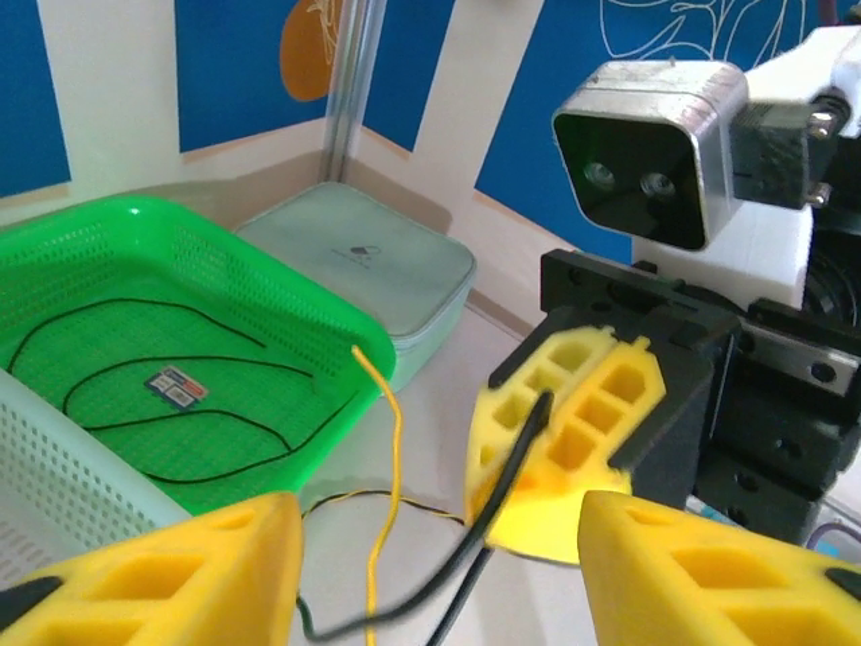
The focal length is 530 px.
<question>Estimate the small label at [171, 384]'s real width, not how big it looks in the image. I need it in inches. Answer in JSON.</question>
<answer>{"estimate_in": 1.3}</answer>
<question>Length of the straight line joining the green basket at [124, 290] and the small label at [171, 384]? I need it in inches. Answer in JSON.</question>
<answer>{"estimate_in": 5.8}</answer>
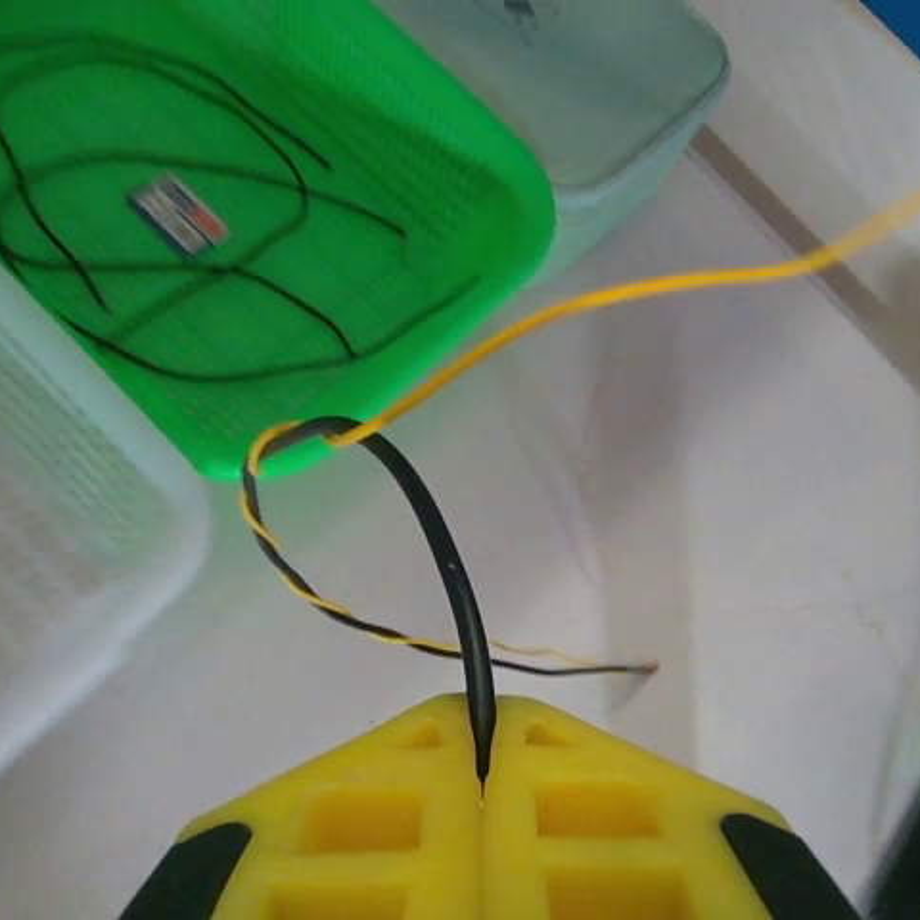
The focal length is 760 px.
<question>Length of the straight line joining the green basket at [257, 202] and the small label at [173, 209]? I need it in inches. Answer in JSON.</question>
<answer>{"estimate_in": 2.0}</answer>
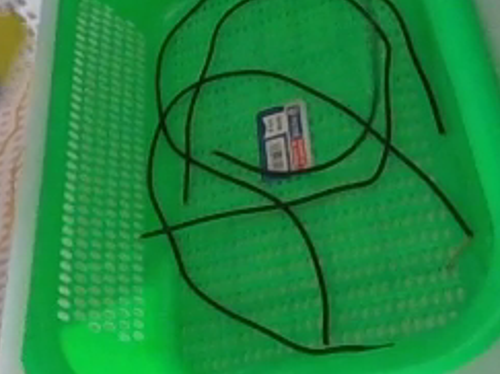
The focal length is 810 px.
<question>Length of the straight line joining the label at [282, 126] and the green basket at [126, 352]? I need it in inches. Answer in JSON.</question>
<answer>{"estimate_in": 6.8}</answer>
